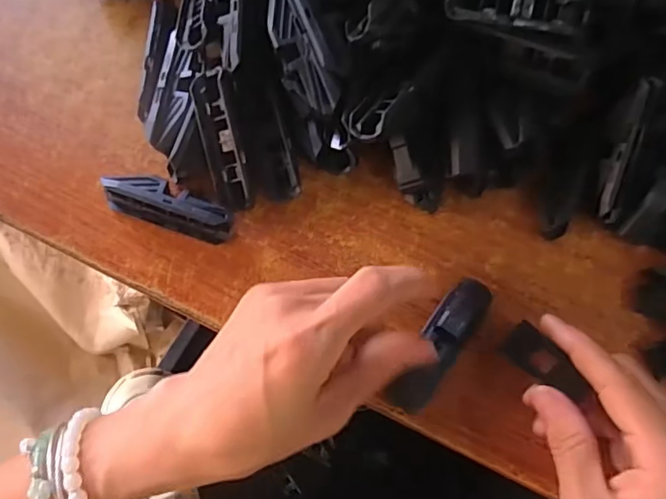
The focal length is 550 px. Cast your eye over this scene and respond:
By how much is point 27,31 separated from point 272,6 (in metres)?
0.161

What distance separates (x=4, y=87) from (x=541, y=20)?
0.968 feet

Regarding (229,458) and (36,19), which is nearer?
(229,458)

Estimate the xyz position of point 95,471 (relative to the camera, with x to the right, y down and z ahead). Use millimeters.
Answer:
(-106, 99, 238)

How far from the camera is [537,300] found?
11.68 inches

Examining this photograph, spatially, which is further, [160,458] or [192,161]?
[192,161]

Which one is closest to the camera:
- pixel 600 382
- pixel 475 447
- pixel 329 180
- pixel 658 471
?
pixel 658 471

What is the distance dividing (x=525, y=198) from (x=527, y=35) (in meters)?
0.086

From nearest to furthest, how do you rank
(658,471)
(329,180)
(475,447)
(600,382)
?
(658,471) → (600,382) → (475,447) → (329,180)

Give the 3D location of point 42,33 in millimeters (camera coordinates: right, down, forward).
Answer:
(-176, -131, 322)

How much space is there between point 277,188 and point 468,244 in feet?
0.354

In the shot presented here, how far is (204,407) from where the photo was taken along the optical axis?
0.226 meters

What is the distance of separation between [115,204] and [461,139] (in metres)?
0.186

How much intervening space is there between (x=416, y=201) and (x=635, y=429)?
138 millimetres

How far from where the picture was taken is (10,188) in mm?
297

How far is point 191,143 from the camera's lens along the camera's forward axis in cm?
28.8

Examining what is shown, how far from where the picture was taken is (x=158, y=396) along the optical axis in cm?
24.8

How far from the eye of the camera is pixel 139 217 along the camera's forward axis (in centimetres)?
29.5

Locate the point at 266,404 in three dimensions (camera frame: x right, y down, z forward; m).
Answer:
(-0.026, 0.061, 0.214)

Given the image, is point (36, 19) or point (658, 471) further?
point (36, 19)

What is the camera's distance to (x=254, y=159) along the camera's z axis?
29.6 centimetres

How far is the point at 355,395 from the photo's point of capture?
233 millimetres

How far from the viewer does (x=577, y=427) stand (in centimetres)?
24.0
